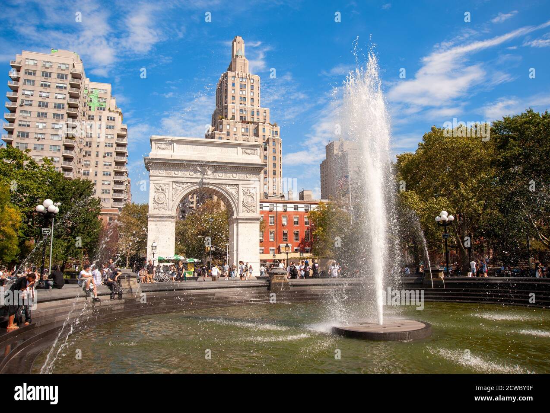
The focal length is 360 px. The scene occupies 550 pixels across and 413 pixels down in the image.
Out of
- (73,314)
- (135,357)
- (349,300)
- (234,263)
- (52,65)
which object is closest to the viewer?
(135,357)

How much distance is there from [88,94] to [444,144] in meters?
65.6

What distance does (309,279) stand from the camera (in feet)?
72.8

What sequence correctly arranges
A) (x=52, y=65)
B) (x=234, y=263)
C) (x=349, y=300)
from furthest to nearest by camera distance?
(x=52, y=65) → (x=234, y=263) → (x=349, y=300)

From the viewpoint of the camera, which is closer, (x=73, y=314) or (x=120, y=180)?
(x=73, y=314)

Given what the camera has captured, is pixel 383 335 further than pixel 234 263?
No

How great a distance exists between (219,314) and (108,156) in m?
61.3

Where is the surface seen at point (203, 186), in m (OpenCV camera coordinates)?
(-5.98, -1.70, 30.43)

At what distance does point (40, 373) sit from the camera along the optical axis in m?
6.48

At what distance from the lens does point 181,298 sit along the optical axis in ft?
53.8

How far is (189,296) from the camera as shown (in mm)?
16795

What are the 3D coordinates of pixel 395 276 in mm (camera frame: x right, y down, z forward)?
(7481, 4360, 22533)

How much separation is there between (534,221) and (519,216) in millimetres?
1014

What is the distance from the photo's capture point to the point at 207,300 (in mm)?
16939

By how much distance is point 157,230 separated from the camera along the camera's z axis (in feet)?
96.3

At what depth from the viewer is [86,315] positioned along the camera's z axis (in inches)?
461

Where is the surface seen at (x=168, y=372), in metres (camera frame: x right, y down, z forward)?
(-1.97, 3.07, 6.71)

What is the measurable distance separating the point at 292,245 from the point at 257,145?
28737mm

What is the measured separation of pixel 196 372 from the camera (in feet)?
22.1

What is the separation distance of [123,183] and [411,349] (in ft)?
224

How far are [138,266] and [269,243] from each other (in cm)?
2016

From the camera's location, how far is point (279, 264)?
84.1 ft
